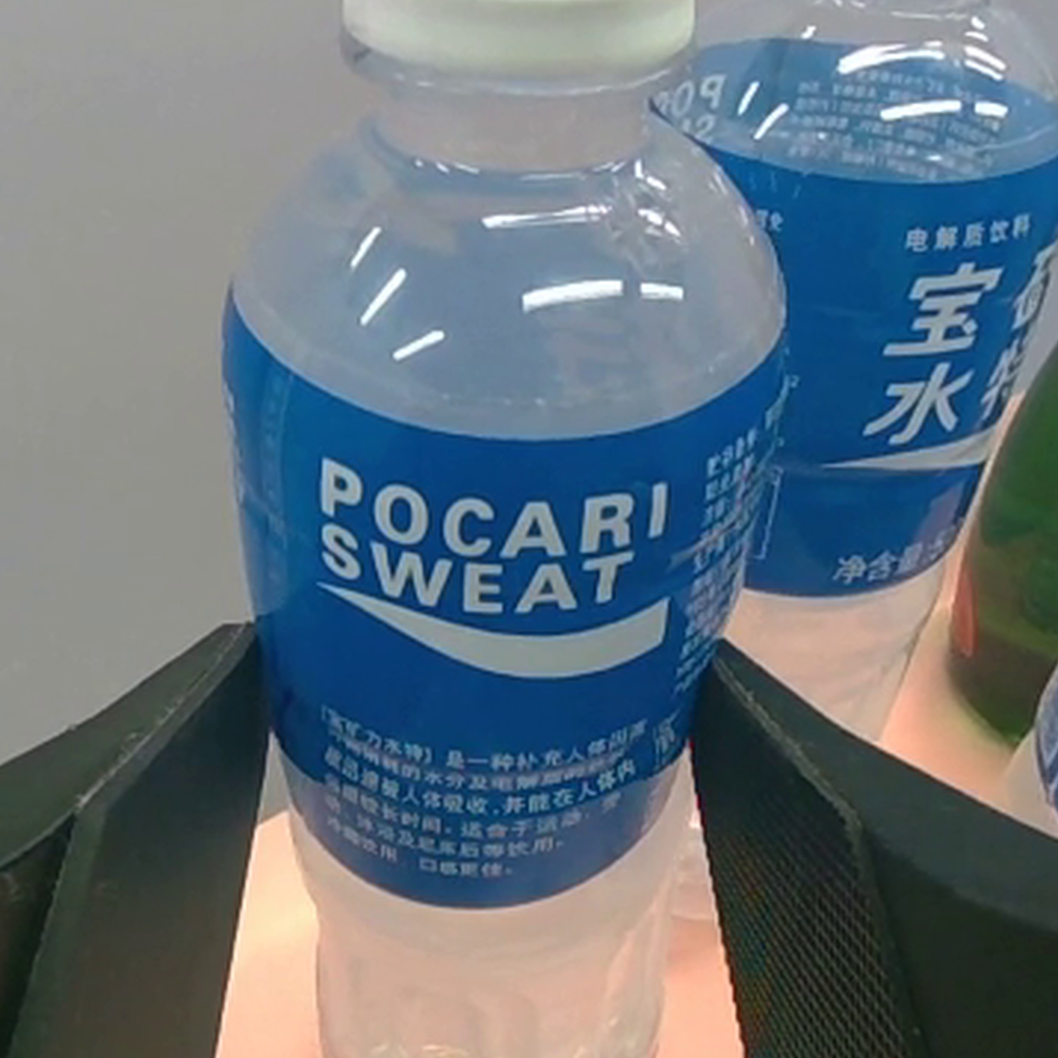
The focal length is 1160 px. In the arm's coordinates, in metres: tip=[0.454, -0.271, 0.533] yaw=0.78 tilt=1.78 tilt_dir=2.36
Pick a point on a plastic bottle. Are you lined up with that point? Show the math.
Plastic bottle: pixel (882, 107)
Where the gripper would land if lowered straight down: (471, 656)
Error right in the image ≈ 0.047 m
Error up in the image ≈ 0.036 m
Image right, in the arm's axes = (cos(yaw), sin(yaw)) = (cos(0.78), sin(0.78)) = (0.711, 0.703)
Image up, in the arm's axes = (-sin(yaw), cos(yaw)) = (-0.703, 0.711)
Move = error right × image right + error up × image up = 0.047 × (0.711, 0.703) + 0.036 × (-0.703, 0.711) = (0.008, 0.059) m
Target = tip + move = (0.454, -0.271) + (0.008, 0.059) = (0.462, -0.212) m
Length of the move = √(0.008² + 0.059²) = 0.060 m
Lined up (within 0.02 m)? 0.060 ≥ 0.02, so no
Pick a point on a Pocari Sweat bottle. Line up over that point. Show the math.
Pocari Sweat bottle: pixel (509, 379)
Where the gripper would land if lowered straight down: (471, 656)
Error right in the image ≈ 0.002 m
Error up in the image ≈ -0.020 m (as if seen from straight overhead; perspective puts the point's pixel above the landing spot)
Image right, in the arm's axes = (cos(yaw), sin(yaw)) = (cos(0.78), sin(0.78)) = (0.711, 0.703)
Image up, in the arm's axes = (-sin(yaw), cos(yaw)) = (-0.703, 0.711)
Move = error right × image right + error up × image up = 0.002 × (0.711, 0.703) + (-0.020) × (-0.703, 0.711) = (0.015, -0.013) m
Target = tip + move = (0.454, -0.271) + (0.015, -0.013) = (0.469, -0.284) m
Length of the move = √(0.015² + (-0.013)²) = 0.01985 m
Already lined up (within 0.02 m)? 0.01985 < 0.02, so yes
